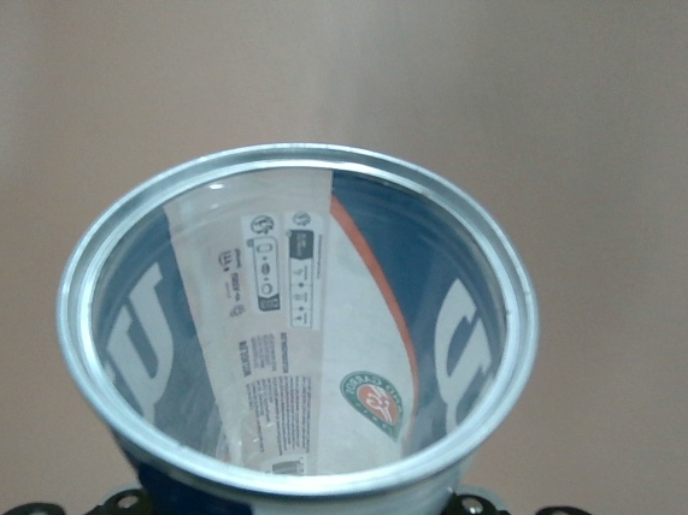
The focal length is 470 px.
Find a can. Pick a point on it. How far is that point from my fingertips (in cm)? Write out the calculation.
Where the fingertips would meet: pixel (306, 470), depth ≈ 16.4 cm
Can: pixel (299, 324), depth ≈ 16.6 cm
Ahead = object depth - fingertip depth = 16.6 - 16.4 = 0.2 cm
Right of the fingertips ≈ -0.3 cm
Down from the fingertips ≈ -5.1 cm
Distance = sqrt(ahead^2 + right^2 + down^2) = sqrt(0.2^2 + (-0.3)^2 + (-5.1)^2) = 5.1 cm
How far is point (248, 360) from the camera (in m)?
0.17
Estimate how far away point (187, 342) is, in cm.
14.9
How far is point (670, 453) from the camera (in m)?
0.35
